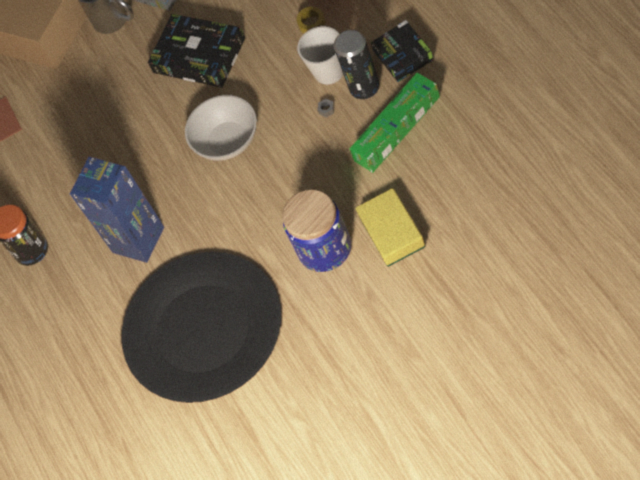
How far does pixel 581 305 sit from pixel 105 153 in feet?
2.840

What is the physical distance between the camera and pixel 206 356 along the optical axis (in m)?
2.338

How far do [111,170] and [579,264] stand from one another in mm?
733

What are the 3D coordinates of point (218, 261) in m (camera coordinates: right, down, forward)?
(-0.164, 0.035, 2.405)

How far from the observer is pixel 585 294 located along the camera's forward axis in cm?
225.3

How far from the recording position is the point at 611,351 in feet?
7.221

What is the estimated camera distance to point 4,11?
2.660 meters

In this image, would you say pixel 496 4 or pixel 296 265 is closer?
pixel 296 265

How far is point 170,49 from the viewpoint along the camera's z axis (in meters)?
2.603

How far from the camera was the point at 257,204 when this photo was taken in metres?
2.455

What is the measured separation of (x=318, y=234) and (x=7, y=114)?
71.0 centimetres

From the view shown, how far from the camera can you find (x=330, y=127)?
2.495 metres

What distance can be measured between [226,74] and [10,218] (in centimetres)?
45.5

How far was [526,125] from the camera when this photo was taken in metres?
2.415

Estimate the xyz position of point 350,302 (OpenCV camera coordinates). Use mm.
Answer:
(48, 98, 2333)

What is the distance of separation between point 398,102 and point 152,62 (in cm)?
45.7

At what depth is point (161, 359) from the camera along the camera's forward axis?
2.351m

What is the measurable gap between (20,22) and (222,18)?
14.04 inches

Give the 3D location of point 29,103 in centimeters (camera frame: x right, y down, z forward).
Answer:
(-51.8, -24.3, 265.9)
